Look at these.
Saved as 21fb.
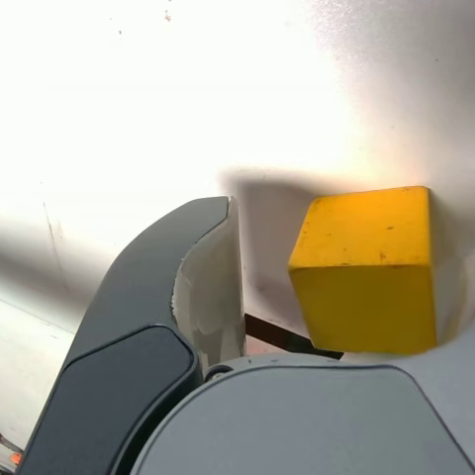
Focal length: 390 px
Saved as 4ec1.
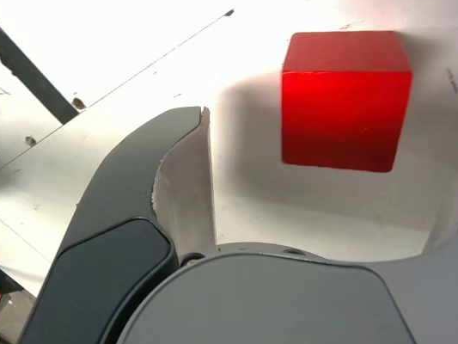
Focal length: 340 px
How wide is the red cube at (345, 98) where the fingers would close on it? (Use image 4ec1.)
About 1.4 inches across.
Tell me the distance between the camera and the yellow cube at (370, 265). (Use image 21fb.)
The yellow cube at (370, 265) sits about 4.1 inches away.
